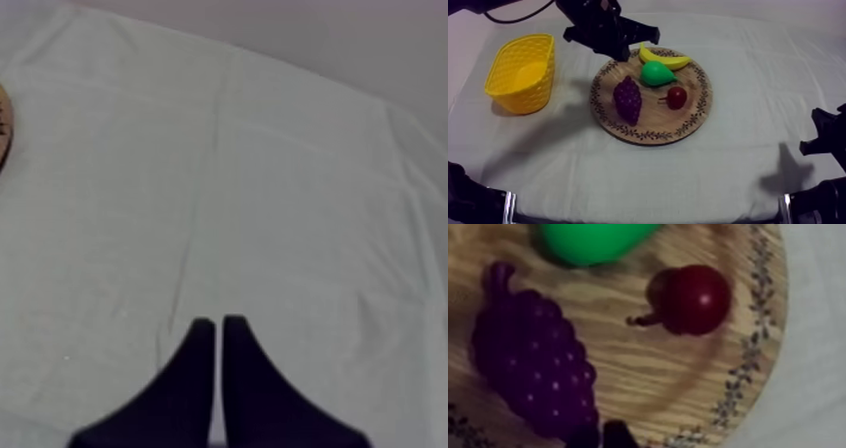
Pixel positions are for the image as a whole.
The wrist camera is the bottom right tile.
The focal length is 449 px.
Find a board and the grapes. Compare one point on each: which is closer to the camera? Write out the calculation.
Board: at (662, 380), depth ≈ 33.8 cm
Grapes: at (536, 363), depth ≈ 27.9 cm
Comparison: 27.9 < 33.8
Closer: grapes
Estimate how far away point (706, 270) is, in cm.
30.1
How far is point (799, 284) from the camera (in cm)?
36.2
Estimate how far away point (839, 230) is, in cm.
37.0
